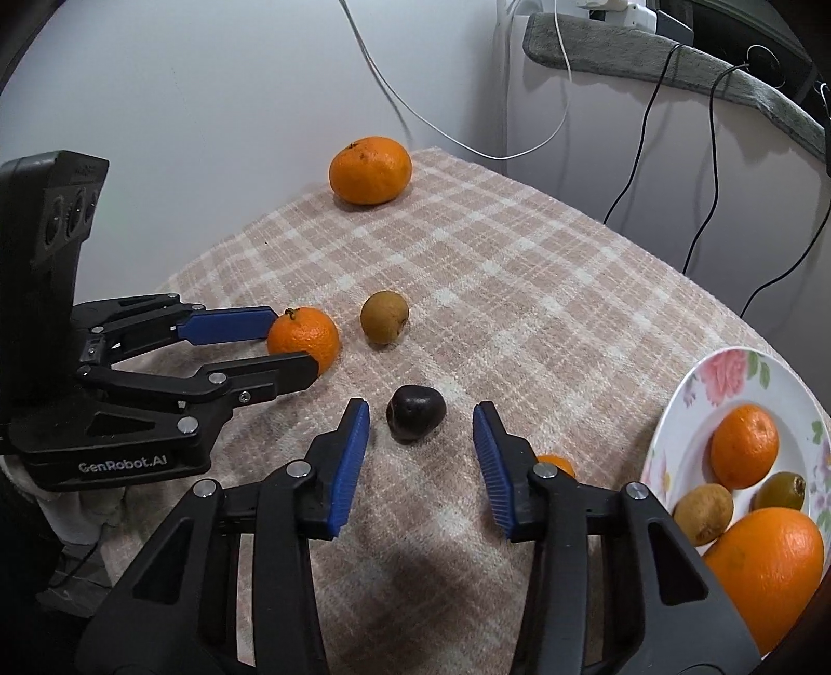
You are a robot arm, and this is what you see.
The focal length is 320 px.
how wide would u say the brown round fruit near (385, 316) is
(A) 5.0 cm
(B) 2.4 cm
B
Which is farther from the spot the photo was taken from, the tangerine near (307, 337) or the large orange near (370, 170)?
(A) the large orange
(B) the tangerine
A
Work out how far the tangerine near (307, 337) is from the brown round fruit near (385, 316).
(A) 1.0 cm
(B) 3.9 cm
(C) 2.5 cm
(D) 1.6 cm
B
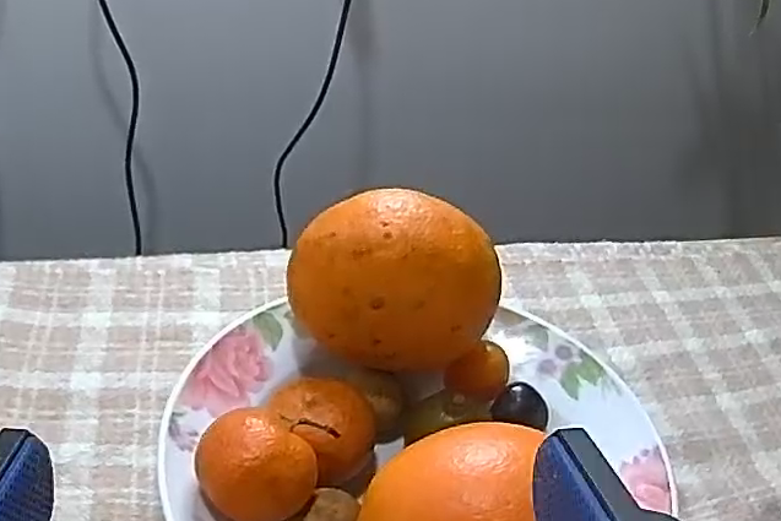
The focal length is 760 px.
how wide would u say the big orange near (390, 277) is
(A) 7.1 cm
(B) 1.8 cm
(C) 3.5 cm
A
